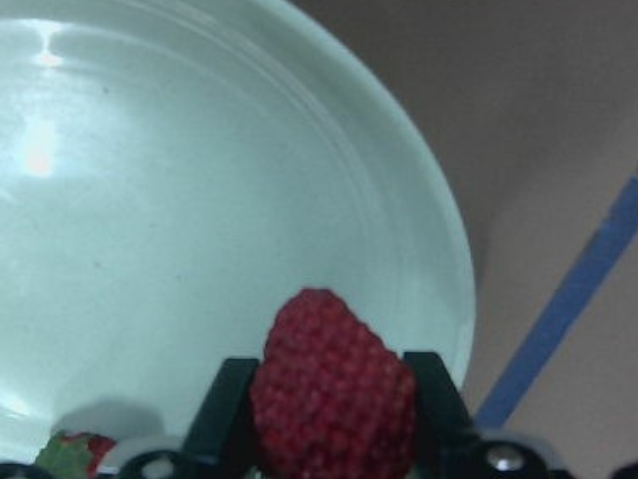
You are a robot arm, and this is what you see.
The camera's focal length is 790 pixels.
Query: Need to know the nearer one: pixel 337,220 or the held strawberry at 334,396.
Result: The held strawberry at 334,396
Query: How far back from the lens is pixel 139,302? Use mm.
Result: 204 mm
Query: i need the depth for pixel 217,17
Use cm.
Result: 14.8 cm
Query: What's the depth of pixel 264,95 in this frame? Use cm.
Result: 16.3 cm
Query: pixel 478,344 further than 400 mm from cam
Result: No
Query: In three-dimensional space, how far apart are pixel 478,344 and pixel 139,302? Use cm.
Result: 9.3 cm
